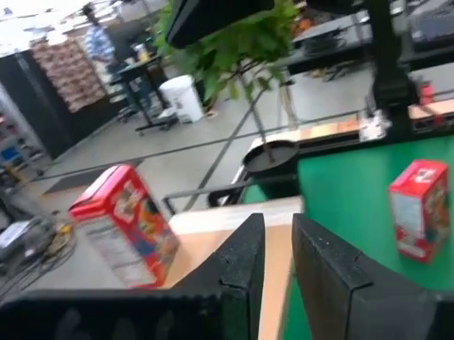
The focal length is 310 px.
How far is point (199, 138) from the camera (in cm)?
361.2
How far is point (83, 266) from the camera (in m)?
2.259
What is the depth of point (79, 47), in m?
4.986
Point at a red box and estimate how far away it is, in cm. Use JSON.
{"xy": [419, 190], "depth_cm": 36.2}
